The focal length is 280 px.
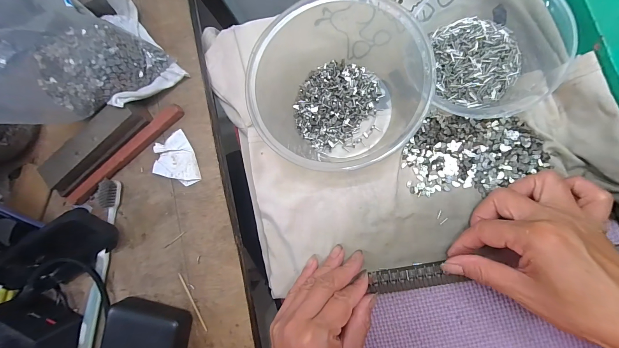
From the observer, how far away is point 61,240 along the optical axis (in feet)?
0.85

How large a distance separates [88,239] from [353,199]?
25.7cm

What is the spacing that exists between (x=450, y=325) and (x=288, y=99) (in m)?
0.27

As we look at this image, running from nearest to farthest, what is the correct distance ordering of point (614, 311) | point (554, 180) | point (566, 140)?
point (614, 311)
point (554, 180)
point (566, 140)

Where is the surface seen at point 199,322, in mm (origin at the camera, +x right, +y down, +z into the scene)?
(-105, 142, 266)

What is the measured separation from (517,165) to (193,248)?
30.7cm

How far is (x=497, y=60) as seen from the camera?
0.831 feet

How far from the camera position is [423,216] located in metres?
0.26

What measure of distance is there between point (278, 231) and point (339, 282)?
80 millimetres

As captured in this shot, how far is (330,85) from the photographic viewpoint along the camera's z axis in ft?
0.93

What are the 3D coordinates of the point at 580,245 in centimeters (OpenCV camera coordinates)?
(17.2, 4.5, 17.6)

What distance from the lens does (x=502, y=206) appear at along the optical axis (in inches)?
8.81

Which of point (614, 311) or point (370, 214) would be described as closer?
point (614, 311)

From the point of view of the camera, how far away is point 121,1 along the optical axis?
0.27 meters

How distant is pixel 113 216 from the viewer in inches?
11.16

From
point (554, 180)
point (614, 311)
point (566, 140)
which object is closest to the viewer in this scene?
point (614, 311)

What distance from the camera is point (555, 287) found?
177 millimetres

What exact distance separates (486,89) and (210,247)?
0.974 feet

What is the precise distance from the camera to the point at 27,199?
0.31 metres

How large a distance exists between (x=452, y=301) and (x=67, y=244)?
36.3 cm

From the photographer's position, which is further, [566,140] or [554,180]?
[566,140]

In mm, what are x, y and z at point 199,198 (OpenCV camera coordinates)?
(-107, 24, 271)

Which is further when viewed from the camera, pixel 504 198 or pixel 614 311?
pixel 504 198
